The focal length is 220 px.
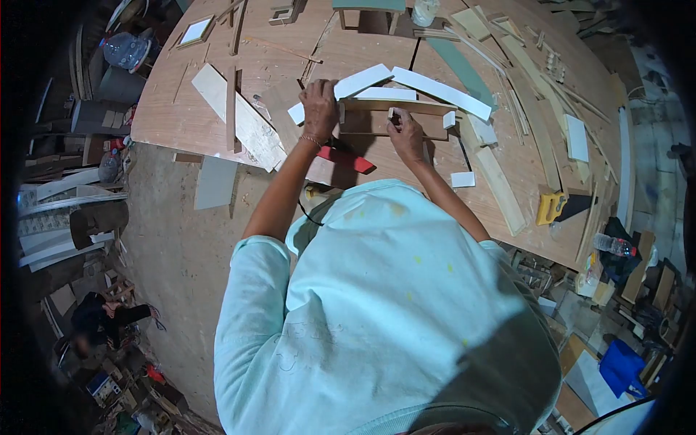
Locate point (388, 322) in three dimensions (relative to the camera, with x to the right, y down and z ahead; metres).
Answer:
(0.035, 0.093, 0.181)

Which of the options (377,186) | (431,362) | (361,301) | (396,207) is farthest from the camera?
(377,186)

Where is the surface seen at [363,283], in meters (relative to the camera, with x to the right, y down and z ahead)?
(0.015, 0.065, 0.213)

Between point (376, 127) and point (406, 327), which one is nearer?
point (406, 327)

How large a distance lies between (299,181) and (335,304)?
0.234 meters

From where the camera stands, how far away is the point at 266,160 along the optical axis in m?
0.505

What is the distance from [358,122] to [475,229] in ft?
1.110

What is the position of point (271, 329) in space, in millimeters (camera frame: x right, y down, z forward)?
(-77, 110, 191)

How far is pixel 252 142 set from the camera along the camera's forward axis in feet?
1.642

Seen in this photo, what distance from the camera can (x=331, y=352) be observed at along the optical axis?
158mm

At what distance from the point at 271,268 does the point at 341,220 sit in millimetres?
109

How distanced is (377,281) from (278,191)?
0.222m

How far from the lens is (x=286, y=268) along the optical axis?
0.937 feet

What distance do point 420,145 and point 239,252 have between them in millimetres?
378

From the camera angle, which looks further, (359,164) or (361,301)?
(359,164)

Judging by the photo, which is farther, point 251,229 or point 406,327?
point 251,229

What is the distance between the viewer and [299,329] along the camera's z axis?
175mm

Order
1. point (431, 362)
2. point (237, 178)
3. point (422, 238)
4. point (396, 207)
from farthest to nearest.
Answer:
point (237, 178), point (396, 207), point (422, 238), point (431, 362)

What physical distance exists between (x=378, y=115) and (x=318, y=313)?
0.436 meters

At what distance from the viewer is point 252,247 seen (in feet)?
0.920

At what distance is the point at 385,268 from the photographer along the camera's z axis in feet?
0.753

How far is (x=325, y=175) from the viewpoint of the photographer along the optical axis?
52.0cm

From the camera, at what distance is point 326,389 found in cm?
13.1
